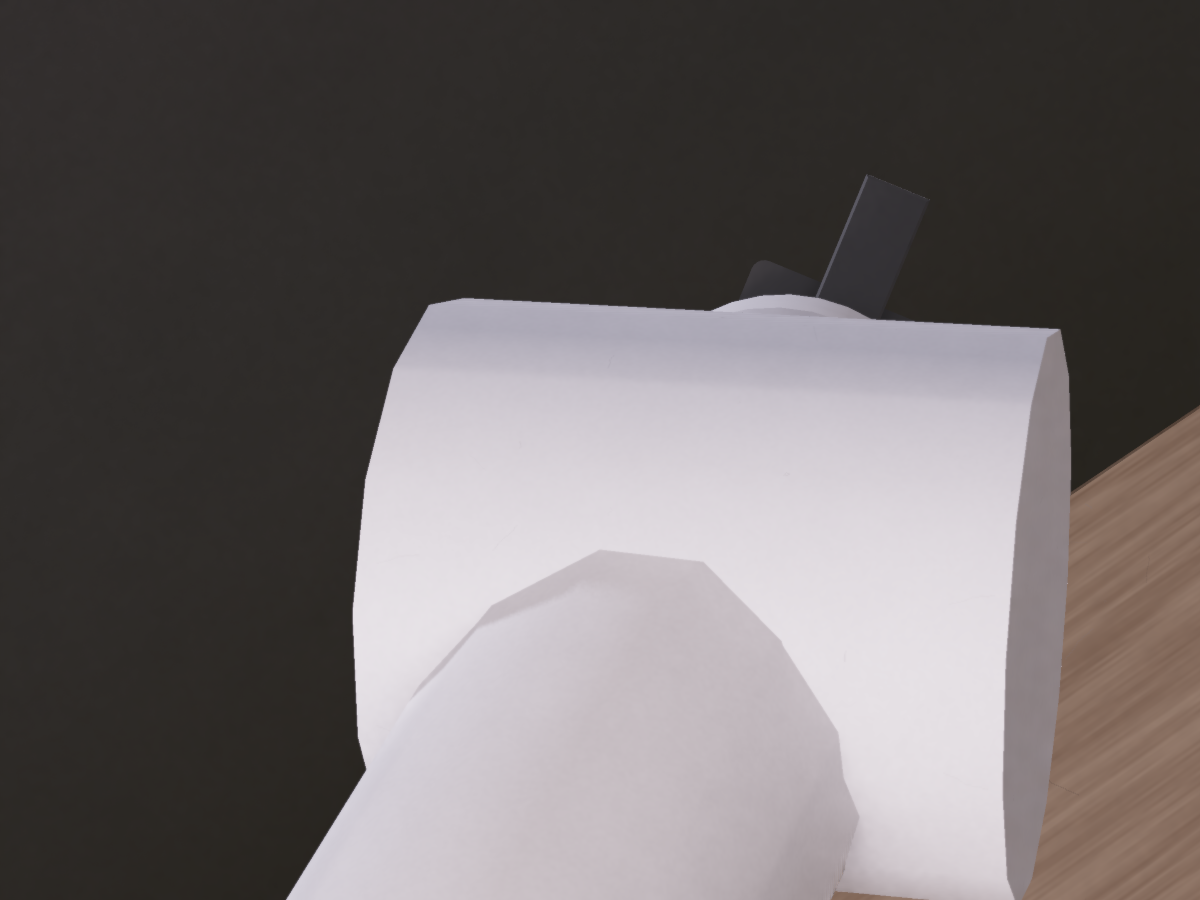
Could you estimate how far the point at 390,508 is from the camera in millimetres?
401

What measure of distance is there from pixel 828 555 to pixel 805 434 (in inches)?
0.63

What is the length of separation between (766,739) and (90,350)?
0.738m

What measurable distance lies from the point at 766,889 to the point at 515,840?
0.032 m

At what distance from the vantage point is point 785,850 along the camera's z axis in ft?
1.239

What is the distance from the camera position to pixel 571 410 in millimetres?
403

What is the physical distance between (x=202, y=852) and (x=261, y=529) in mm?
185

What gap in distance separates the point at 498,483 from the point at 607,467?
13mm

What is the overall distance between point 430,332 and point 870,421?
6.0cm

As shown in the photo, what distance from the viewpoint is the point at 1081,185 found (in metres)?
1.375

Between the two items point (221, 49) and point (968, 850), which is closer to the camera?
point (968, 850)

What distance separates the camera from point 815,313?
551mm

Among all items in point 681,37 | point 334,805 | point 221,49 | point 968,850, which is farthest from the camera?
point 334,805

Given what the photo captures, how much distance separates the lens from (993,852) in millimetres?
396

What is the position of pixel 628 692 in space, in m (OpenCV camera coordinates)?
(0.003, 0.028, 0.376)

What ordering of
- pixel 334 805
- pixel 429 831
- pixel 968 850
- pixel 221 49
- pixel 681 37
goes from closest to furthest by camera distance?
pixel 429 831, pixel 968 850, pixel 221 49, pixel 681 37, pixel 334 805

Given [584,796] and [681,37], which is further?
[681,37]

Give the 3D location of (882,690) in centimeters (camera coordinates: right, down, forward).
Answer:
(3.3, 2.8, 38.7)

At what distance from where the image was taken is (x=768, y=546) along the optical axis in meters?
0.390

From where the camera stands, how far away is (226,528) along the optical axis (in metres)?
1.199

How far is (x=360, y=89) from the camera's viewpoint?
108.2 centimetres

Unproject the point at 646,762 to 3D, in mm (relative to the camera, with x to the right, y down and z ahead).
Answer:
(5, 35, 371)

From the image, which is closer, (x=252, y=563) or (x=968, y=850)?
(x=968, y=850)
